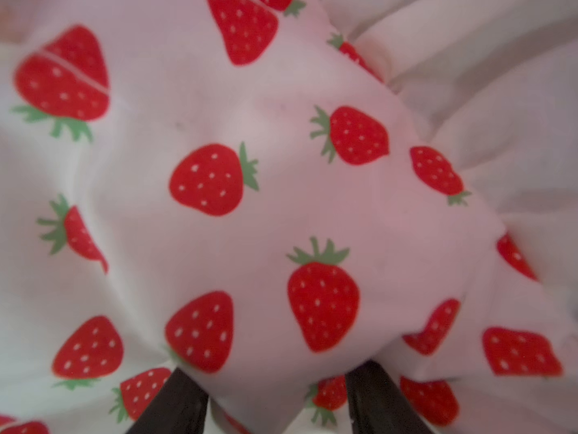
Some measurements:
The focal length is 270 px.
[request] Estimate how far from the lens the point at (356, 343) is. Reply in plain English.
[reply] Along the camera's viewing axis, the point at (356, 343) is 8.3 cm out.
[request] The point at (402, 72) — depth? Reply in plain English.
[reply] The point at (402, 72) lies at roughly 8.6 cm from the camera.
[request] From where this photo was taken, how far away is the point at (274, 44)? Reply in plain English.
[reply] From where the picture was taken, the point at (274, 44) is about 7.3 cm away.
